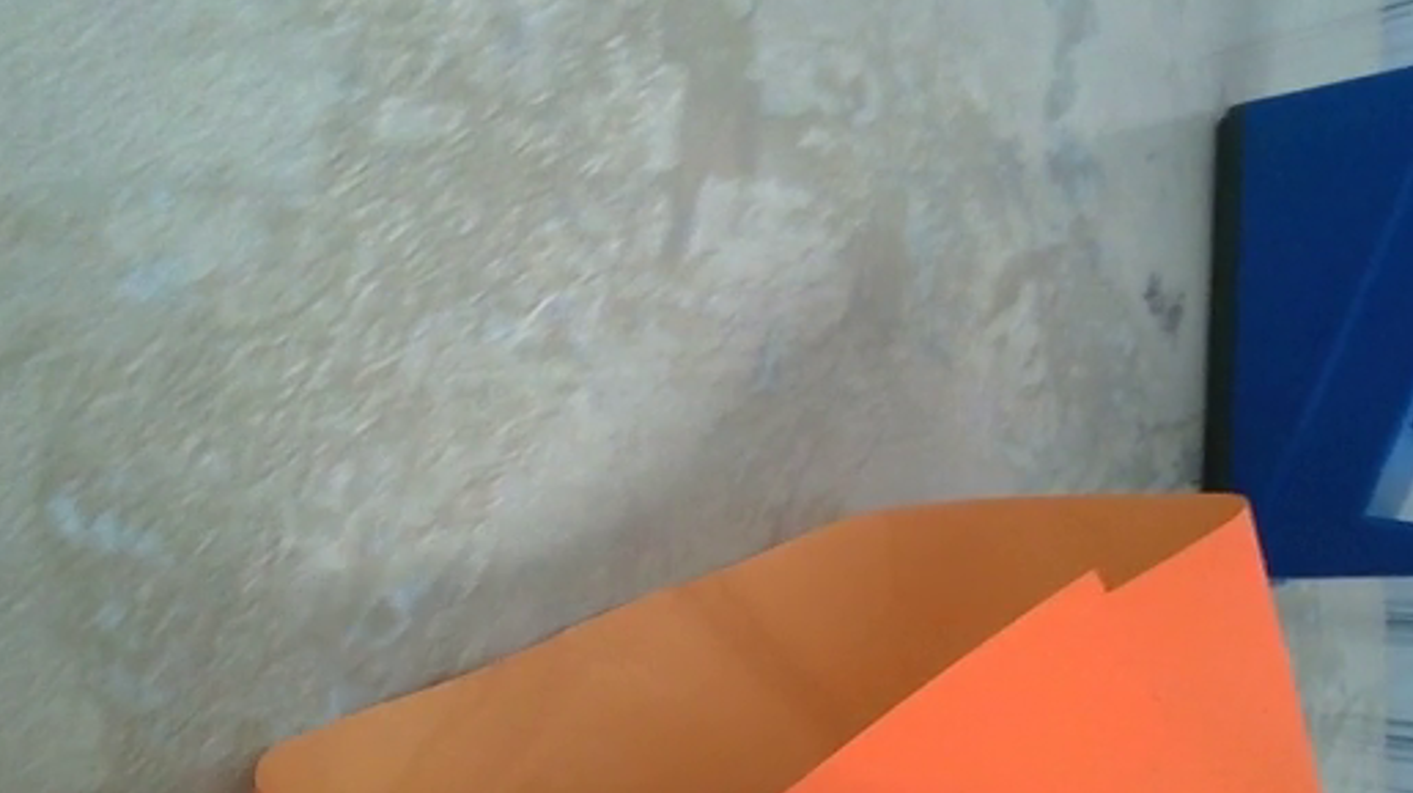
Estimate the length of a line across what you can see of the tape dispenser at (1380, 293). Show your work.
Actual size ≈ 14.4 cm
Edge pixels: (1369, 575), (1389, 73)
Size in pixels = √((1389 - 1369)² + (575 - 73)²) = 502 px
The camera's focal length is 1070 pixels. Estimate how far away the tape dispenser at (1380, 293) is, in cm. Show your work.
Distance = focal length · actual size / size in pixels = 1070 · 14.4 / 502 = 30.7 cm
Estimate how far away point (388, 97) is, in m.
0.123
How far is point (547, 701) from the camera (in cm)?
12.8
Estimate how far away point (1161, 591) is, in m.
0.149
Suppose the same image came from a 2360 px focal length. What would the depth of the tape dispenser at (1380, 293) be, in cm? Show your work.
Distance = focal length · actual size / size in pixels = 2360 · 14.4 / 502 = 67.7 cm
